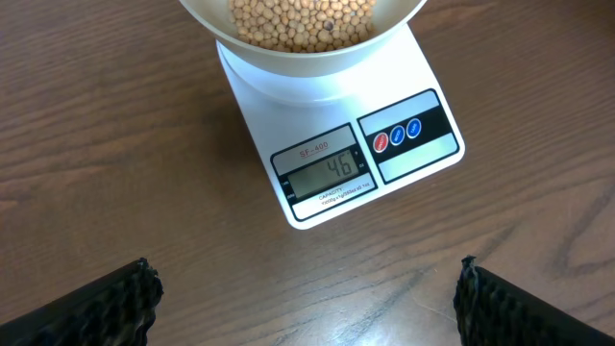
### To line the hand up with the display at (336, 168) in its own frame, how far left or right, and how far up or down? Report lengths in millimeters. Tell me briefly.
The gripper should go 21 millimeters right and 31 millimeters down.

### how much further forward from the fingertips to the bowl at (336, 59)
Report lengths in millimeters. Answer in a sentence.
The approach-axis offset between the TCP and the bowl at (336, 59) is 112 millimeters.

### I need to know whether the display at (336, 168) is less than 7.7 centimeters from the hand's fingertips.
no

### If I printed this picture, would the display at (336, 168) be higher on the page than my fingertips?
Yes.

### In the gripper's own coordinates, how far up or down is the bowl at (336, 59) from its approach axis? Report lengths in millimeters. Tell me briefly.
It's 53 millimeters up in the gripper's frame.

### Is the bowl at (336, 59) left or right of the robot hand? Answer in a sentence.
With respect to the fingers, the bowl at (336, 59) is located on the right.

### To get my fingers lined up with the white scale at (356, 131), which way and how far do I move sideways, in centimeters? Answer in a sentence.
The side-to-side move that centers the gripper on the white scale at (356, 131) is 3.6 centimeters right.

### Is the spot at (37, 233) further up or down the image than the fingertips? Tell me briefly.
In the image, the spot at (37, 233) appears further up.

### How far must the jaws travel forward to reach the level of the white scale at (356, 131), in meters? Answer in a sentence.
Along where the gripper points, the separation between its tips and the white scale at (356, 131) is 0.162 meters.

